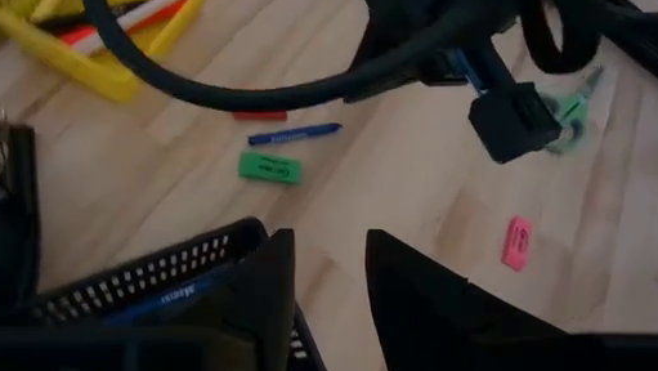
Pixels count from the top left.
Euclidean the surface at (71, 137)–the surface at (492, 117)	10.9 in
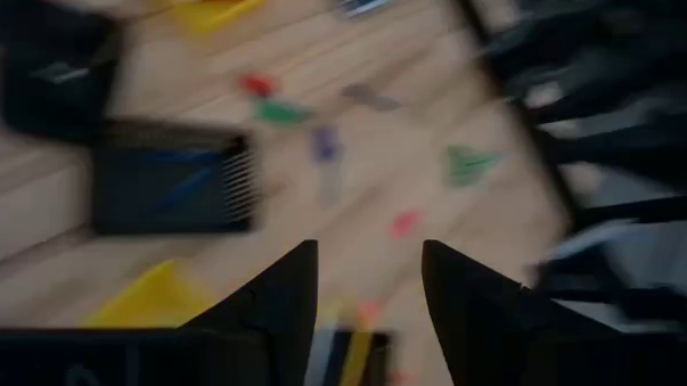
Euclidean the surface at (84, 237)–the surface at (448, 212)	19.5 in
